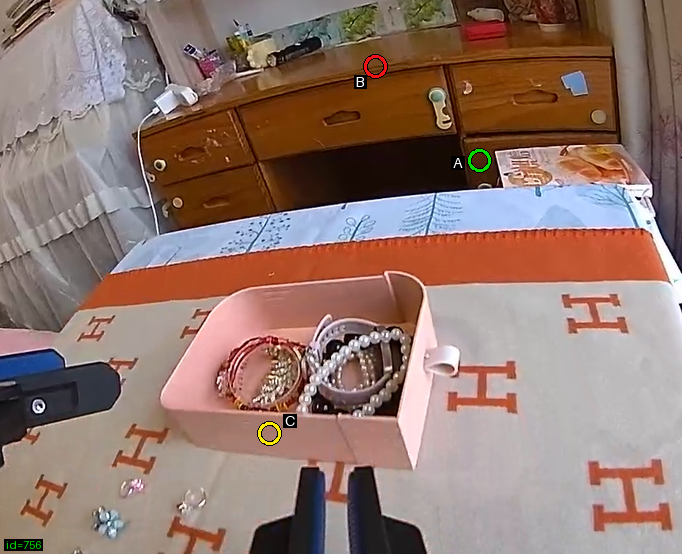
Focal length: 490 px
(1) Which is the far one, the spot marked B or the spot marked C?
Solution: spot marked B
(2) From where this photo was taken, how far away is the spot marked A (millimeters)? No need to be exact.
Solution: 993
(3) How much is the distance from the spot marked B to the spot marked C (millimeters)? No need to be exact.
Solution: 858
